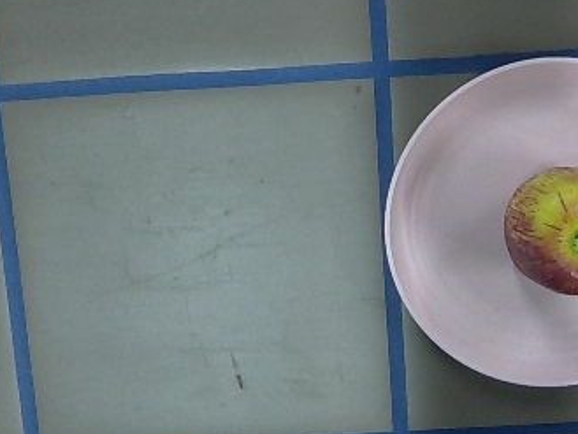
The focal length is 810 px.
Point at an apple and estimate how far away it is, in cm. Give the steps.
Pixel: (573, 231)
Opposite edges: (572, 167), (572, 294)
Size in pixels = 294 - 167 = 127 px
Physical size ≈ 6.9 cm
Distance = focal length · physical size / size in pixels = 810 · 6.9 / 127 = 44.0 cm
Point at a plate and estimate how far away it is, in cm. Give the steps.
Pixel: (461, 280)
Opposite edges: (552, 58), (552, 387)
Size in pixels = 387 - 58 = 329 px
Physical size ≈ 20.1 cm
Distance = focal length · physical size / size in pixels = 810 · 20.1 / 329 = 49.5 cm
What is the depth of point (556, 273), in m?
0.440
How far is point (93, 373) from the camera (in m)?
0.527
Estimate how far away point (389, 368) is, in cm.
52.5
